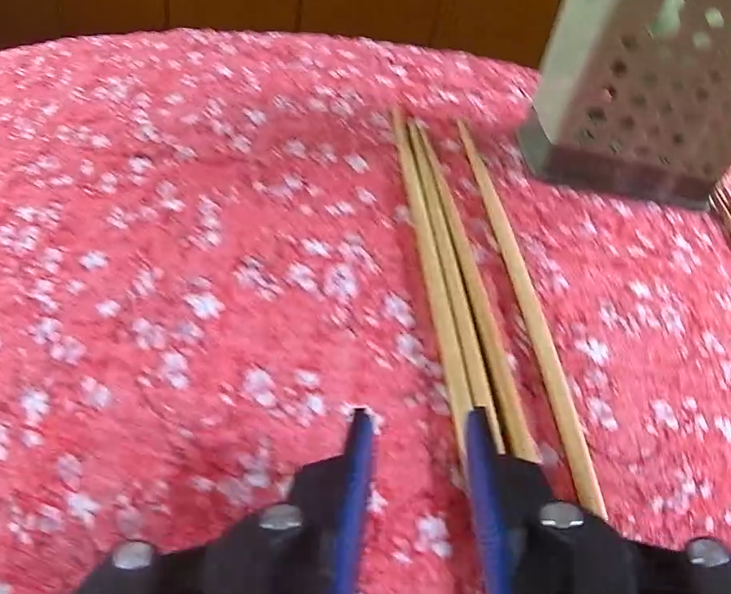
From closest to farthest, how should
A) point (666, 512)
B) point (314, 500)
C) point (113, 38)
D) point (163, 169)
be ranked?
point (314, 500)
point (666, 512)
point (163, 169)
point (113, 38)

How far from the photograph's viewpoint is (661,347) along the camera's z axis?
0.169 m

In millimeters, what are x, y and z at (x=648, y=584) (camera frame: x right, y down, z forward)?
(44, 47, 60)

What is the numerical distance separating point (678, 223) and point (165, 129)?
0.278 m

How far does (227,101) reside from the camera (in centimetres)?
24.9

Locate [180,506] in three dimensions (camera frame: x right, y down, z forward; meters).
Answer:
(-0.052, 0.056, 0.118)

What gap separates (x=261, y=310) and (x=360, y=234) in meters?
0.053

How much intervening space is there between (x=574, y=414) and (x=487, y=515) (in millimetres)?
74

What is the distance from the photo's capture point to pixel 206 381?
144 mm

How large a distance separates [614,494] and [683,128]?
18.3 centimetres

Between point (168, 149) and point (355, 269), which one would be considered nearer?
point (355, 269)

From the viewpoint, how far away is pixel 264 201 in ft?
0.651

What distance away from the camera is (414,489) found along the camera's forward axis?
12.9cm

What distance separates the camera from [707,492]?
0.425ft

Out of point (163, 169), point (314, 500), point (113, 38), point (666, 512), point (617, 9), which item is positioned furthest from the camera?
point (113, 38)

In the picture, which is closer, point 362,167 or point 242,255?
point 242,255

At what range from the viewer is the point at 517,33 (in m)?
1.152

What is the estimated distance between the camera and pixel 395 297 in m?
0.173

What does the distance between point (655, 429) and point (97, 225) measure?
0.229m

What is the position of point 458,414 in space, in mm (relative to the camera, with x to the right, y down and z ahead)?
(27, 35, 143)

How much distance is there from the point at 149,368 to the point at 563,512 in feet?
0.410

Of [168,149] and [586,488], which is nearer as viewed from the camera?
[586,488]

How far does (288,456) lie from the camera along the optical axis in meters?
0.132
